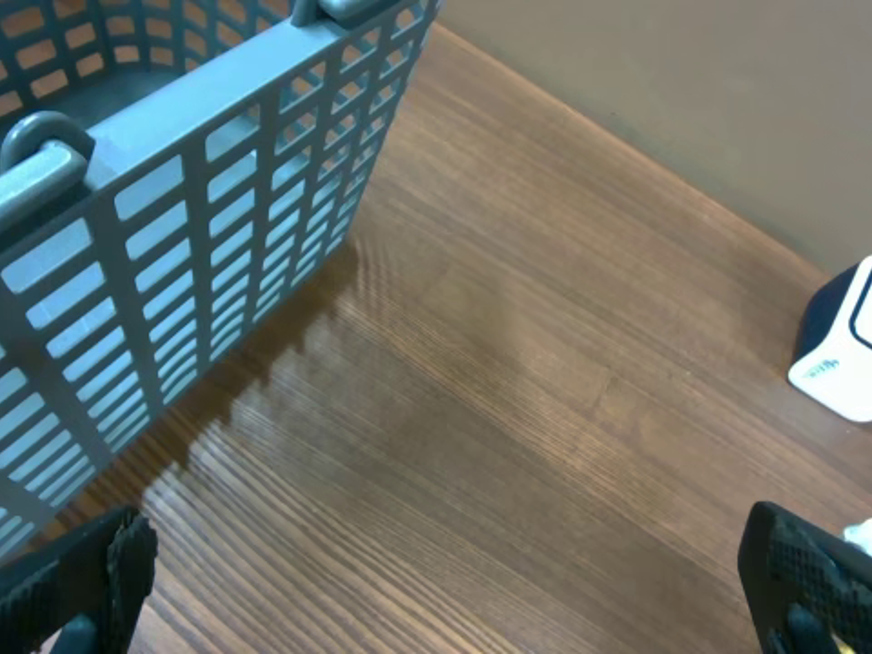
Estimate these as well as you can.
Input: Which way is the grey basket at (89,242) from the fingertips, left or right, and how far? Measure in centimetres. Leave out the unit. Positive means right.
Output: -10.7
Input: What's the range from the camera to the grey basket? Measure in centimetres. Leave out the unit.
Output: 17.6
Input: Based on the wrist camera, what up or down move of the end effector aligns it with the grey basket? Measure in centimetres. Leave out the unit. Use signs: + is down.
Output: -1.8
